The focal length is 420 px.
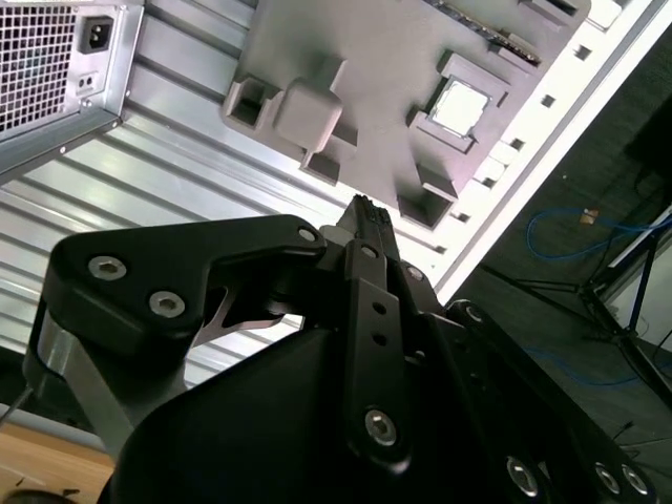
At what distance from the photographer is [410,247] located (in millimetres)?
414

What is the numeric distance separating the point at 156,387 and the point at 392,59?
1.020ft

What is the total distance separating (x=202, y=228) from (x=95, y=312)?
0.034 m

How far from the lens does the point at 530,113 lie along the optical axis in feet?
1.118

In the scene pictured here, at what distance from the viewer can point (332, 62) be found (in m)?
0.317

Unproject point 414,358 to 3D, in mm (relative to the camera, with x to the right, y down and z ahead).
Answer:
(18, 25, 97)

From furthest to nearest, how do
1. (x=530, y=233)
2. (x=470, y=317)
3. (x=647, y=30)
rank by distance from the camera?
(x=530, y=233)
(x=647, y=30)
(x=470, y=317)

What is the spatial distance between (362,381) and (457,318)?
5.5 cm

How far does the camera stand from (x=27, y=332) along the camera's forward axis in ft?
1.670

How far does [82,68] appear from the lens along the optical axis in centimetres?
29.7

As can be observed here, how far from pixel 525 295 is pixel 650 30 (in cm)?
127.9

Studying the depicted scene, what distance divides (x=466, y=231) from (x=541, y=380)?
312 millimetres

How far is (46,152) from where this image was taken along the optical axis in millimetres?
274

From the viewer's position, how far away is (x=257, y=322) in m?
0.112

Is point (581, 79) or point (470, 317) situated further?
point (581, 79)

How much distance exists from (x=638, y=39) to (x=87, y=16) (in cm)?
39.5

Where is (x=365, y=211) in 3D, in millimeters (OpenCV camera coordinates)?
(12, -14, 156)

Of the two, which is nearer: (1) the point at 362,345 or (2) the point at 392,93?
(1) the point at 362,345

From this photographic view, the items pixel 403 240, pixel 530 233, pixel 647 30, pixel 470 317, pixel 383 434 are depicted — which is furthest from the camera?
pixel 530 233

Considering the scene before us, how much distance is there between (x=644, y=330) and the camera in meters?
1.344

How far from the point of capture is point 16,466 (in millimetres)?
881

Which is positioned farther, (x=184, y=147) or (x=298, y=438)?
(x=184, y=147)

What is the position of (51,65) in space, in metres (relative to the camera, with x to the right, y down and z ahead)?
(-0.181, -0.118, 0.262)
